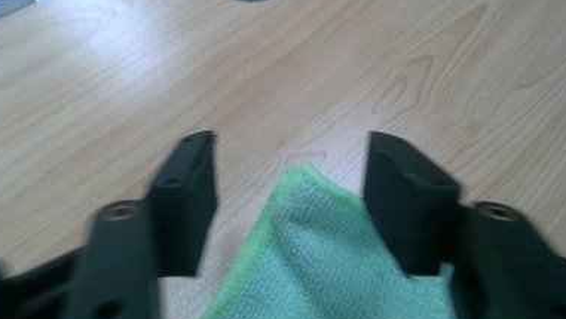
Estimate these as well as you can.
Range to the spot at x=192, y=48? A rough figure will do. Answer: 20 centimeters
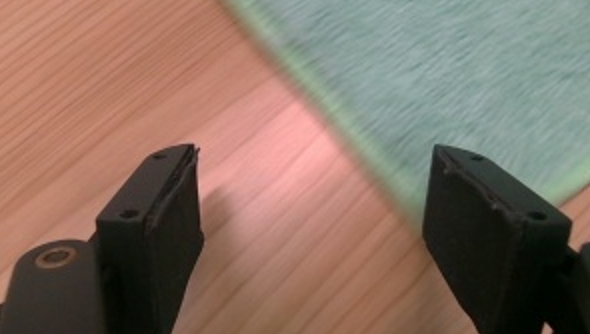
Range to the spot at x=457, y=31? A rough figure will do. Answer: 13 centimeters
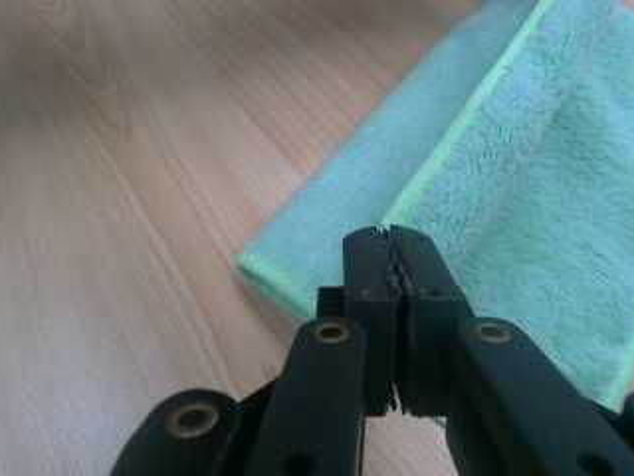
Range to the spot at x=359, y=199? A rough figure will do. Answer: 19 centimeters
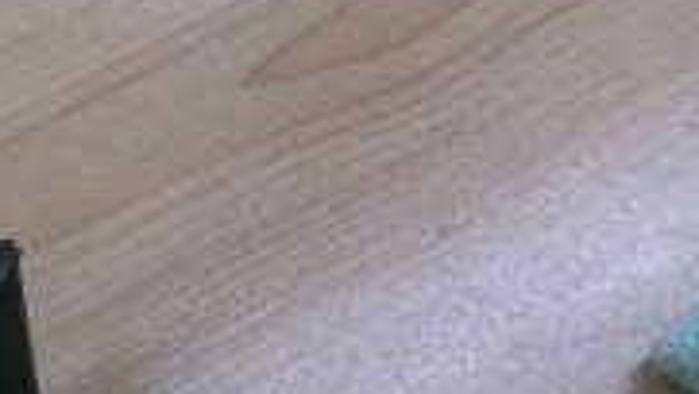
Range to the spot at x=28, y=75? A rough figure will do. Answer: 13 centimeters
